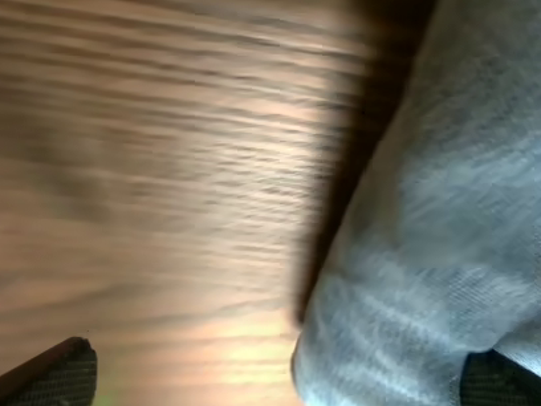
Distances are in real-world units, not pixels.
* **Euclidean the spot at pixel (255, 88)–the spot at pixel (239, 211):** 1.3 inches.
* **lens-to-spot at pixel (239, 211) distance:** 4.1 inches.
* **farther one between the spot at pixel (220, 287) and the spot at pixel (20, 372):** The spot at pixel (220, 287).
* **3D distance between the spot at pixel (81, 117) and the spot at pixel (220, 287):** 2.4 inches.
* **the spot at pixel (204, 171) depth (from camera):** 3.8 inches.
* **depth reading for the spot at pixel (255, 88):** 3.3 inches.
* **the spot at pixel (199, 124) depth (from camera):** 3.5 inches.
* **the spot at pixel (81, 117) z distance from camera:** 3.5 inches.
